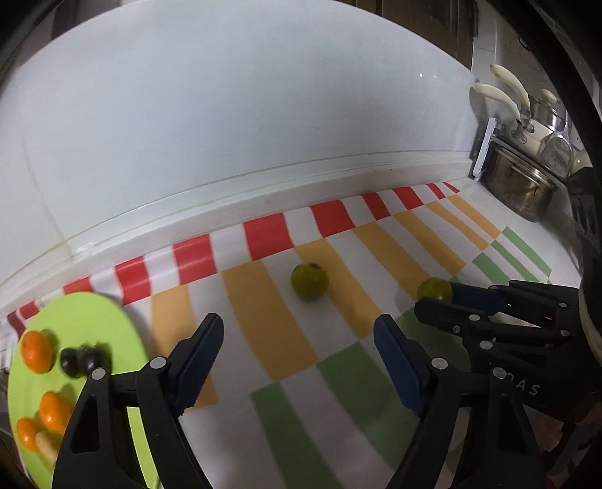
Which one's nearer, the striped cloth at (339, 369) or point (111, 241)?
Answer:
the striped cloth at (339, 369)
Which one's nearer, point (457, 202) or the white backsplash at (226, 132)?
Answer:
the white backsplash at (226, 132)
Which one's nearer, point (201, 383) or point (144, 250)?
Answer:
point (201, 383)
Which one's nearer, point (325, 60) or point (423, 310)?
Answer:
point (423, 310)
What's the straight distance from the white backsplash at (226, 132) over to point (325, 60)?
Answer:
11.7 cm
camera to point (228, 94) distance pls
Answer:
14.8 cm
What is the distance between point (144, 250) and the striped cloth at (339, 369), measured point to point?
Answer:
19.0 cm
